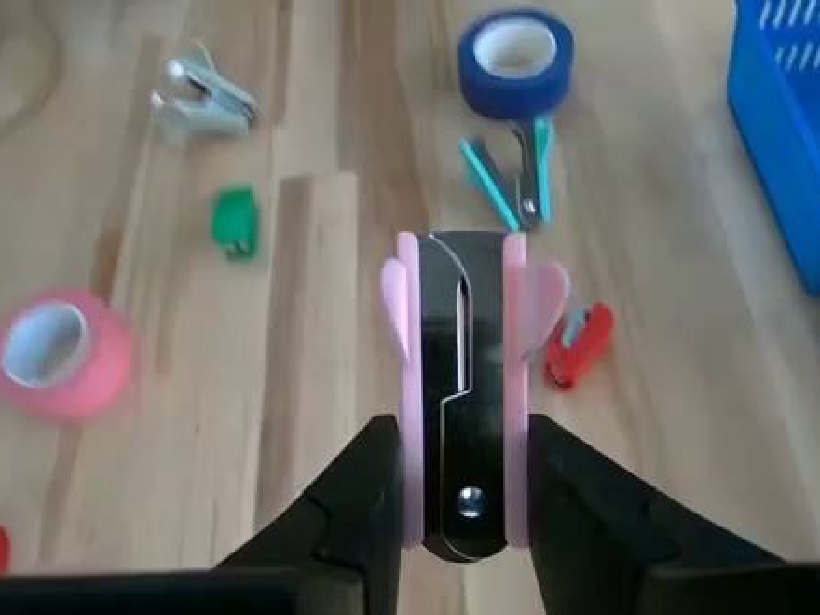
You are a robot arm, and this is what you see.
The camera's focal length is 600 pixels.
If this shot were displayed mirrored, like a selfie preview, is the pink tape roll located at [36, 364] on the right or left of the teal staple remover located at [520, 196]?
right
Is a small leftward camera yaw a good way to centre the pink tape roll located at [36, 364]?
yes
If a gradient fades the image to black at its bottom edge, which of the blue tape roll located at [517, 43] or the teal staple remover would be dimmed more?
the teal staple remover
